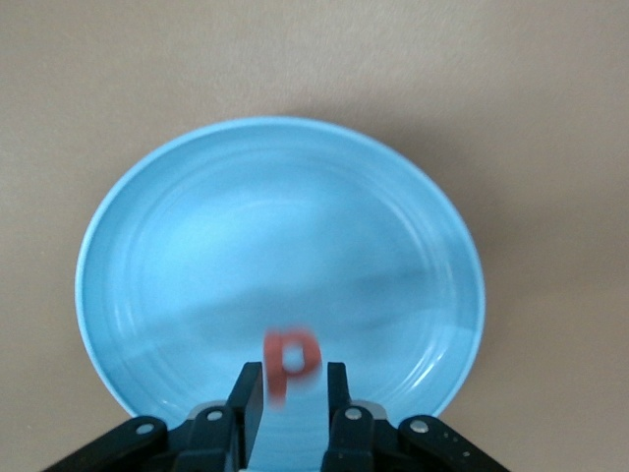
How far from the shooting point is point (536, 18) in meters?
0.166

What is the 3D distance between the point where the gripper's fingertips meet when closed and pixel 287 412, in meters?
0.071

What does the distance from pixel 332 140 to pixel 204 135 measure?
0.176ft

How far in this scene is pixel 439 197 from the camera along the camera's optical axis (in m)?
0.164

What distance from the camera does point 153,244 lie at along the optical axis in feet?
0.618

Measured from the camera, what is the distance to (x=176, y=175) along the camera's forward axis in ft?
0.568

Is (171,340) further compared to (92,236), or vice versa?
(171,340)

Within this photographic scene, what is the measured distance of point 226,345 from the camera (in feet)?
0.689

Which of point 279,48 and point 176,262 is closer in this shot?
point 279,48

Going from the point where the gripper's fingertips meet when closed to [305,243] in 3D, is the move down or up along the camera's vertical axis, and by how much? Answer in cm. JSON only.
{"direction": "up", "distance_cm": 6.1}

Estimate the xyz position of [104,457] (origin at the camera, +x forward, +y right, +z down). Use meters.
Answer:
(0.096, -0.054, 0.055)

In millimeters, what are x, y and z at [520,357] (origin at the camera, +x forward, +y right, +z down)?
(221, 119, 68)

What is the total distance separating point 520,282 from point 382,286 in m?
0.077

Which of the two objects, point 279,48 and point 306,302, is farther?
point 306,302

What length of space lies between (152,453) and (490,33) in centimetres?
20.5

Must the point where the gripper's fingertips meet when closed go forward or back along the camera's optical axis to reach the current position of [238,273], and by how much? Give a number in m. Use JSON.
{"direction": "forward", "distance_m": 0.033}

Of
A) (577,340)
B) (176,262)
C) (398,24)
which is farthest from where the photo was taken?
(577,340)

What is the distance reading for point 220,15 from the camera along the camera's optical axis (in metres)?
0.166

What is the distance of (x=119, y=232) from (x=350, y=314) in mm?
122

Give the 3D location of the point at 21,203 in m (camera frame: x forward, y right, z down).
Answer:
(0.193, -0.151, -0.019)

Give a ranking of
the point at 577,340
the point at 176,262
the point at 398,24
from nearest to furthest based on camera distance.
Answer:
the point at 398,24
the point at 176,262
the point at 577,340

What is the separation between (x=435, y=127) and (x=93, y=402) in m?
0.253

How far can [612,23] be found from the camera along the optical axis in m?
0.167

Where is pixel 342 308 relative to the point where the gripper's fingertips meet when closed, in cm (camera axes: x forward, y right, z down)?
(3.9, 2.4, -2.6)

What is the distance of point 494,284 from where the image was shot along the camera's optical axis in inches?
8.14

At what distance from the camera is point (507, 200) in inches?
7.55
